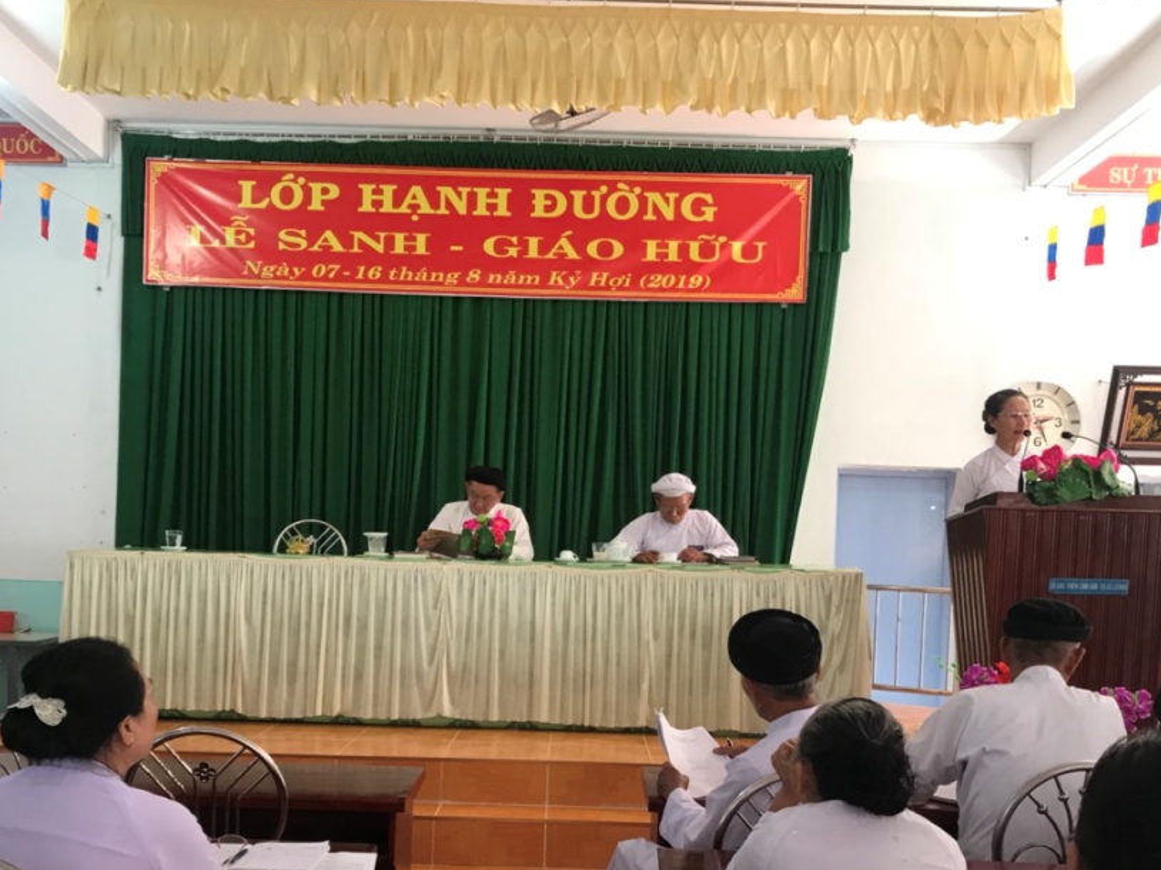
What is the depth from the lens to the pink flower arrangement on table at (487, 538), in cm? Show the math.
Edge pixels: (459, 536), (515, 536)
Physical size across the view ≈ 26.6 cm
Size in pixels = 515 − 459 = 56 px
Focal length ≈ 1190 px
Depth = focal length × physical size ÷ size in pixels = 1190 × 26.6 ÷ 56 = 565.2 cm
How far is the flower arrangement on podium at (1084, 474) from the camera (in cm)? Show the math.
Edge pixels: (1020, 480), (1128, 468)
Physical size across the view ≈ 38.7 cm
Size in pixels = √((1128 − 1020)² + (480 − 468)²) = 109 px
Depth = focal length × physical size ÷ size in pixels = 1190 × 38.7 ÷ 109 = 422.5 cm
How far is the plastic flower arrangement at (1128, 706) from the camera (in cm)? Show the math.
Edge pixels: (1099, 692), (1151, 692)
Physical size across the view ≈ 14.6 cm
Size in pixels = 1151 − 1099 = 52 px
Depth = focal length × physical size ÷ size in pixels = 1190 × 14.6 ÷ 52 = 334.1 cm
